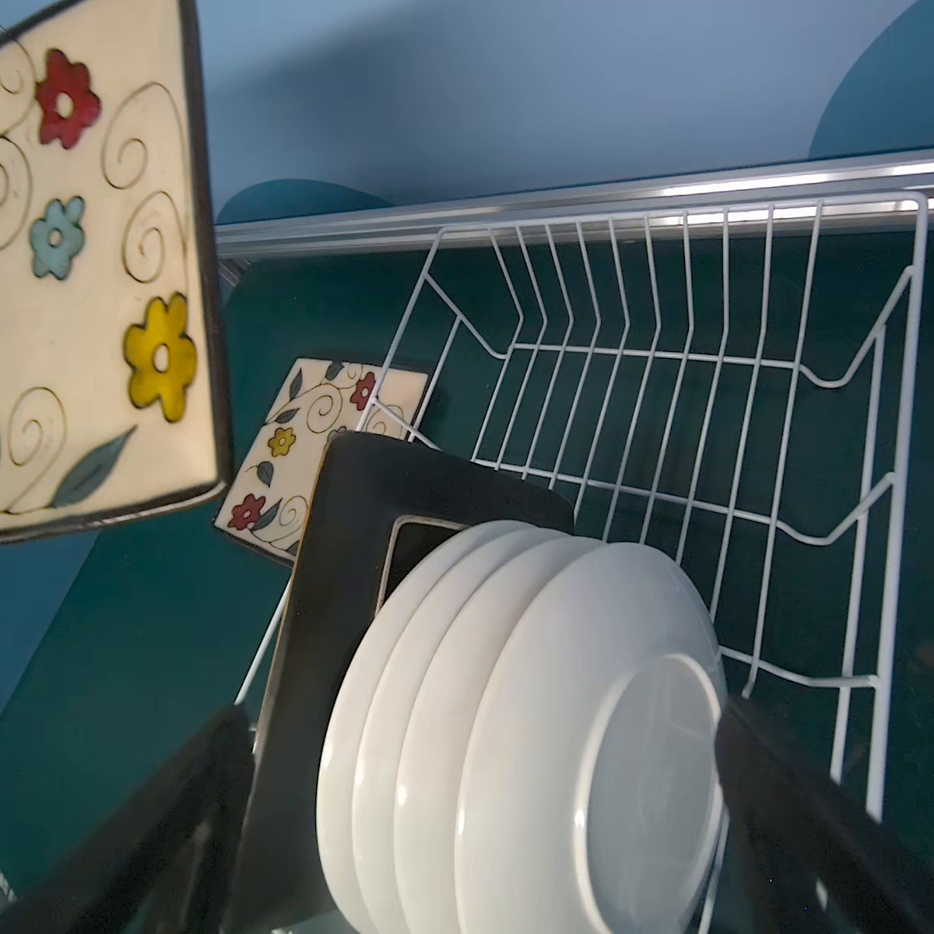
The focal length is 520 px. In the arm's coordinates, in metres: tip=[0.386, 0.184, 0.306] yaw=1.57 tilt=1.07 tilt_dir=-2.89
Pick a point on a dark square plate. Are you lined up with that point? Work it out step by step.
Dark square plate: at (431, 500)
Going straight down, the gripper lands at: (628, 761)
Offset right in the picture ≈ -0.074 m
Offset up in the picture ≈ 0.106 m
Picture right, in the arm's axes = (cos(yaw), sin(yaw)) = (cos(1.57), sin(1.57)) = (0.001, 1.000)
Picture up, in the arm's axes = (-sin(yaw), cos(yaw)) = (-1.000, 0.001)
Move = offset right * picture right + offset up * picture up = -0.074 * (0.001, 1.000) + 0.106 * (-1.000, 0.001) = (-0.106, -0.074) m
Target = tip + move = (0.386, 0.184) + (-0.106, -0.074) = (0.280, 0.110) m
Length of the move = sqrt((-0.106)^2 + (-0.074)^2) = 0.129 m
Lined up (within 0.02 m)? 0.129 >= 0.02, so no
